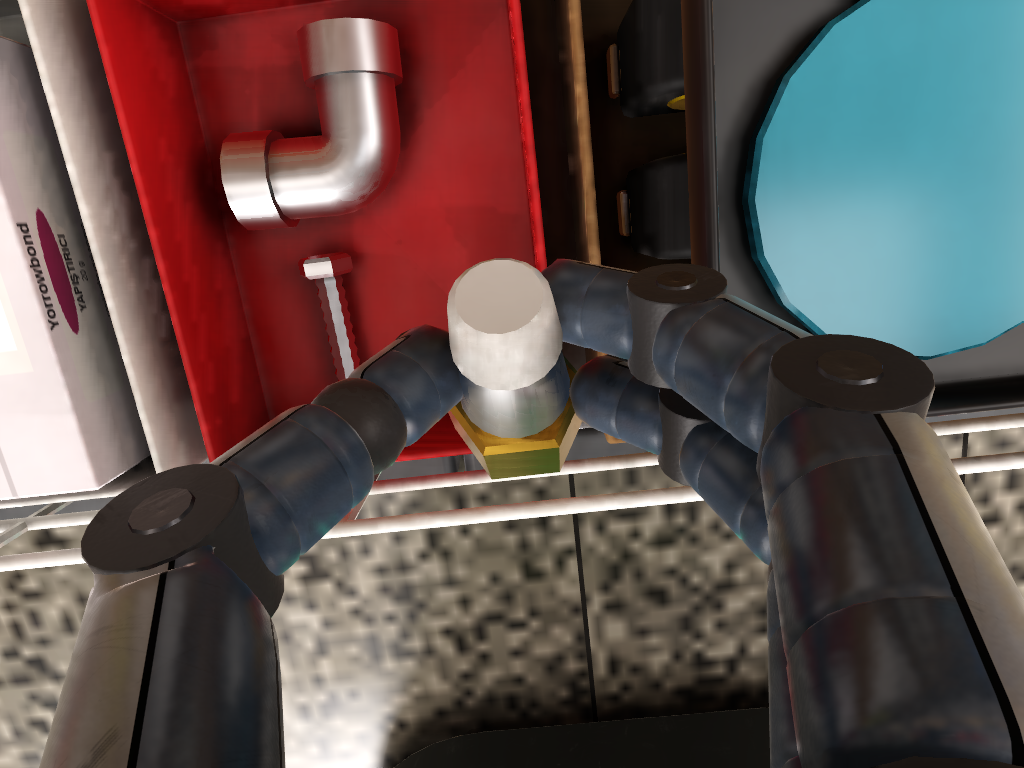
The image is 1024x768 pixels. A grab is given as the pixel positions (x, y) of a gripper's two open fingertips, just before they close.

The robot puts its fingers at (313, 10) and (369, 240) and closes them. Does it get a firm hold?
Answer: Yes

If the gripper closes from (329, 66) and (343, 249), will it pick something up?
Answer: No

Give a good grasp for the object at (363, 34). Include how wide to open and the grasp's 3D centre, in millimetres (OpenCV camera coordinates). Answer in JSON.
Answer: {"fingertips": [[319, 248], [354, 12]], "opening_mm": 89, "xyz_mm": [-69, -97, 238]}

